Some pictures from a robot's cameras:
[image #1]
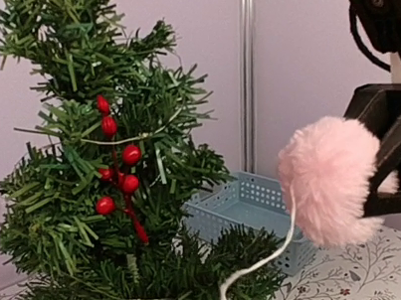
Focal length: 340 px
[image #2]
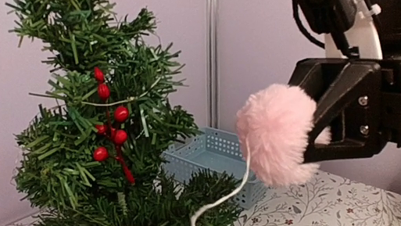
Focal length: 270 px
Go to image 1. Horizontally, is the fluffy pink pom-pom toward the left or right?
right
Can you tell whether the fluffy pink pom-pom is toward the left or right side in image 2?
right
